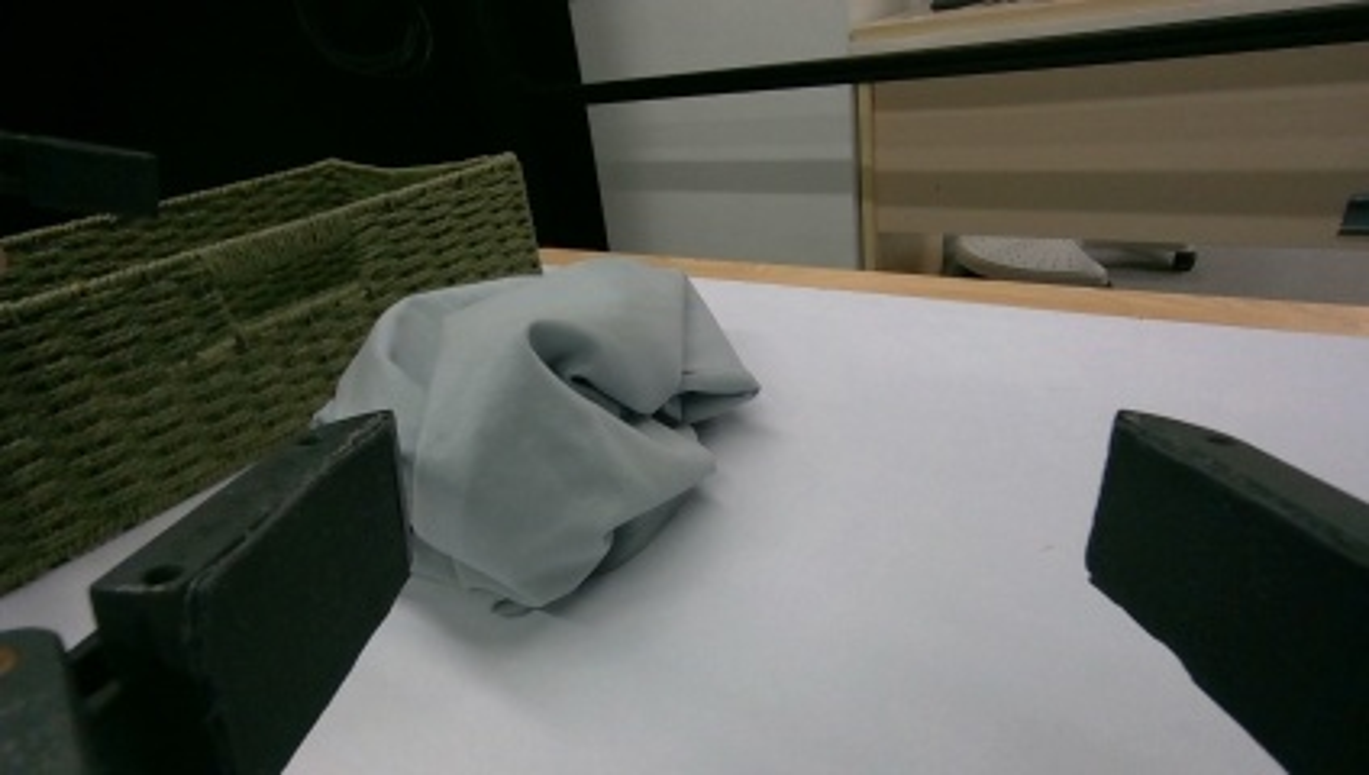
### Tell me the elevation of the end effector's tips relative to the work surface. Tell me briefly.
I'd estimate 13.0 centimetres.

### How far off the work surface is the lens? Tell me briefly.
It's 18.8 centimetres up.

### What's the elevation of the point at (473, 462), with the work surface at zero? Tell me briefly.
Its height is 6.5 centimetres.

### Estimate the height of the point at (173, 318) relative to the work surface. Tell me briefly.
It's 9.3 centimetres up.

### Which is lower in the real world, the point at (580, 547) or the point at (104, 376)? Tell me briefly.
The point at (580, 547) is lower.

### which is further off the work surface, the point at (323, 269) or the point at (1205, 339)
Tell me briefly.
It's the point at (323, 269).

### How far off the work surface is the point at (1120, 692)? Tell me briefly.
Its height is 0.0 centimetres.

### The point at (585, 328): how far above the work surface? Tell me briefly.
It's 8.8 centimetres up.

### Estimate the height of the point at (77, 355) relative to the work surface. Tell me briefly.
It's 9.1 centimetres up.

